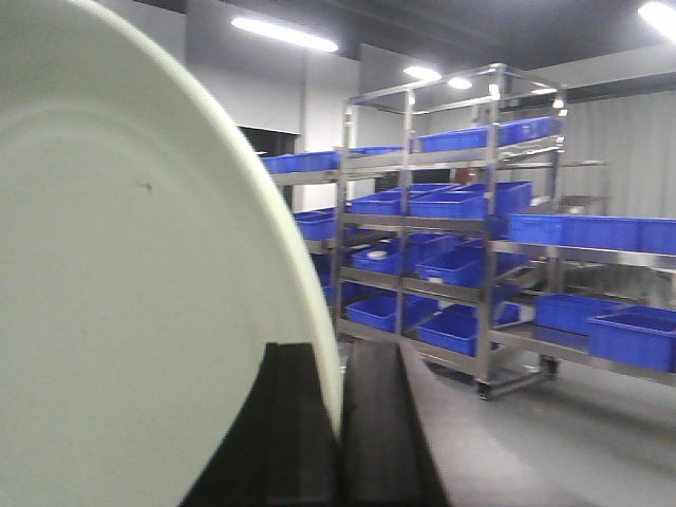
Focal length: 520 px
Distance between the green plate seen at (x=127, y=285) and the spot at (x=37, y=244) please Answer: 3.9 centimetres.
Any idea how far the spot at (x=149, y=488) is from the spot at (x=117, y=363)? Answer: 4.4 centimetres.
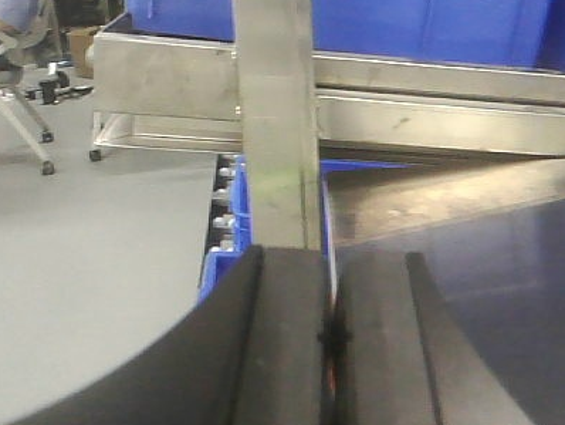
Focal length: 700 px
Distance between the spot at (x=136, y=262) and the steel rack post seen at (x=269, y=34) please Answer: 171.7 centimetres.
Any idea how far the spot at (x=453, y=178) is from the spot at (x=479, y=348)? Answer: 25.9 centimetres.
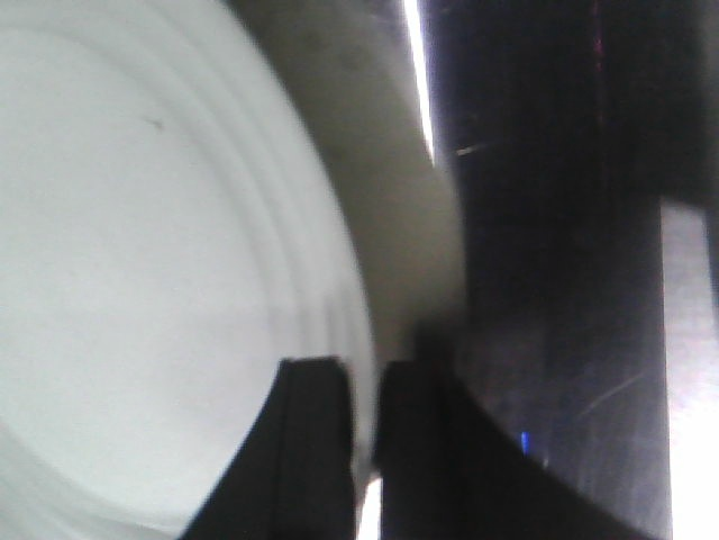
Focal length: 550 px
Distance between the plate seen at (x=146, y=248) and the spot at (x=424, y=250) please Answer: 6.9 centimetres.
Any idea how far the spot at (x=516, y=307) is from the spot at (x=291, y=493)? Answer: 6.0 centimetres.
